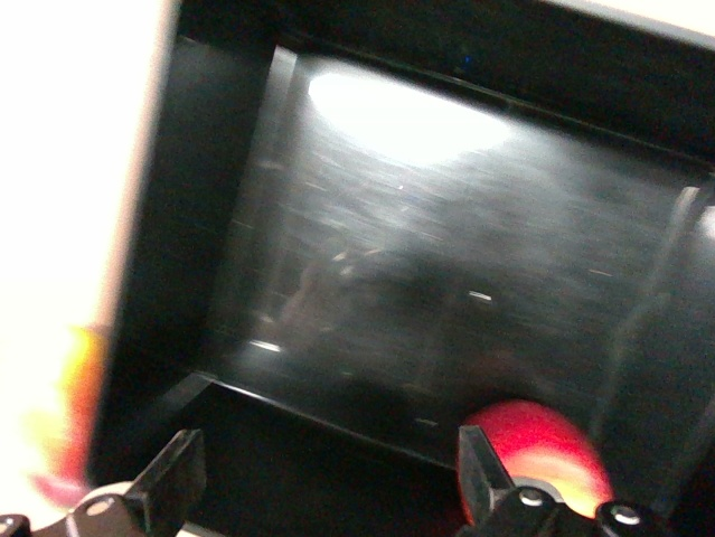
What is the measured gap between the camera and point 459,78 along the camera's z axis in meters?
0.226

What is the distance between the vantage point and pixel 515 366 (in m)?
0.256

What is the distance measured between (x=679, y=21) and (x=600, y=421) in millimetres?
217

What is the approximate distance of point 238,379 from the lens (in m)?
0.285

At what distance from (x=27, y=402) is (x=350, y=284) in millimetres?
254

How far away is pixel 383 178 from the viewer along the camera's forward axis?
0.244 metres

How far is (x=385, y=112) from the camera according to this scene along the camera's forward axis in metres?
0.237

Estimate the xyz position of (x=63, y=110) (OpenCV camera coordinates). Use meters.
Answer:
(-0.179, -0.096, 0.264)

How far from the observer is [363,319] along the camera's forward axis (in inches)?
10.37

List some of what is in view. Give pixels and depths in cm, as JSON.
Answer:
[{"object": "box floor", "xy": [448, 257], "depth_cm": 24.9}]

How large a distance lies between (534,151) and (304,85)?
0.427 feet

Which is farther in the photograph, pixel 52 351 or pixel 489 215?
pixel 52 351

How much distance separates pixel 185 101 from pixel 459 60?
0.407ft

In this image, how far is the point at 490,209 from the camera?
0.788 ft

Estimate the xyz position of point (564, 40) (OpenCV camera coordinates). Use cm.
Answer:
(7.2, -8.0, 15.0)

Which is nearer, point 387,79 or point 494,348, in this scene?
point 387,79

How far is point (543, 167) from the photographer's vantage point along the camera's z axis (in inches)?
9.12

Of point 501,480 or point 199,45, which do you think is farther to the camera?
point 199,45
